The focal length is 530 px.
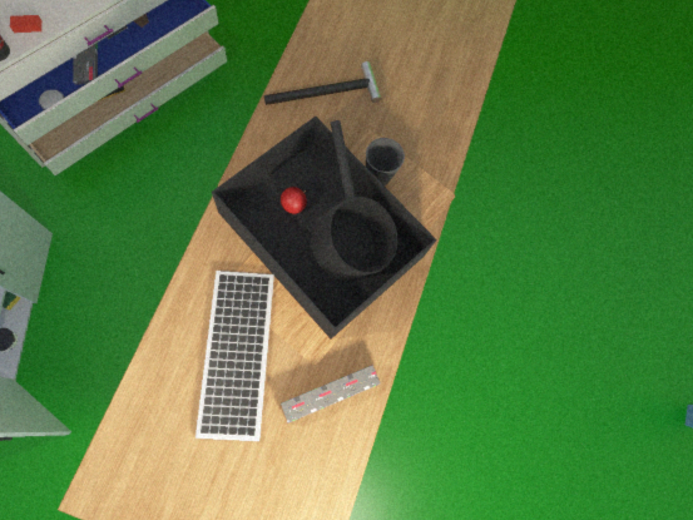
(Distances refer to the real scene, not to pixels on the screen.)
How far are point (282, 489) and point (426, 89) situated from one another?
1.04 metres

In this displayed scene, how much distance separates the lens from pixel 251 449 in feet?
3.64

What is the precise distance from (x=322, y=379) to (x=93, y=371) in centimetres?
117.3

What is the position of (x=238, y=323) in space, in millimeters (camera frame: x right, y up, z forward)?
(-237, -140, 1166)

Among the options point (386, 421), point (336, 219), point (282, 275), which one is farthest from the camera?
point (386, 421)

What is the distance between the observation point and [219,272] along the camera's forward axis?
119.9 cm

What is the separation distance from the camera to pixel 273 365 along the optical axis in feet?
3.82

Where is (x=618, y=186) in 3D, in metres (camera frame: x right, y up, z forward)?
(1.213, 0.331, 2.393)

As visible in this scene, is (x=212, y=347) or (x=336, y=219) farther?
(x=336, y=219)

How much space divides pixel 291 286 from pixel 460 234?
49.97 inches

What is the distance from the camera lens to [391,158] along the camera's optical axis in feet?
4.23

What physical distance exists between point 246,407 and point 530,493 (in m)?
1.34

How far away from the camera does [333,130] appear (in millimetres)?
1131

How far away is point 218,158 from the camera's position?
2.24 meters

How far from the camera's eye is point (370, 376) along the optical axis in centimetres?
113.9

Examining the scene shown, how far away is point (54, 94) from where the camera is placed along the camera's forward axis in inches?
72.78

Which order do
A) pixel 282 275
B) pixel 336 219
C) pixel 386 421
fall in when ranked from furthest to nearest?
pixel 386 421, pixel 336 219, pixel 282 275

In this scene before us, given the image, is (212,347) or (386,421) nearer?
(212,347)

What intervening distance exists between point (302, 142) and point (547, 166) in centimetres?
150.1

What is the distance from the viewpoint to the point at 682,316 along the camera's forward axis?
87.97 inches

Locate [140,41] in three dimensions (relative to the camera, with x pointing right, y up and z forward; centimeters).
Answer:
(-77.7, 82.4, 198.8)

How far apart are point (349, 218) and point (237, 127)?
1.25m
